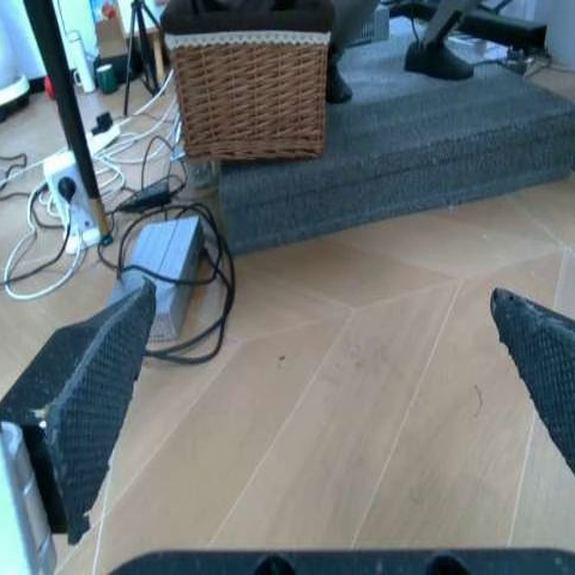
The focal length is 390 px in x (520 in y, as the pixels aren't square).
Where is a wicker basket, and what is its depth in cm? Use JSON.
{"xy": [252, 86], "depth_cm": 75.1}
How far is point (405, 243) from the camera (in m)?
0.784
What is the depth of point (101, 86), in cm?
198.7
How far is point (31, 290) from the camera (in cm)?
86.9
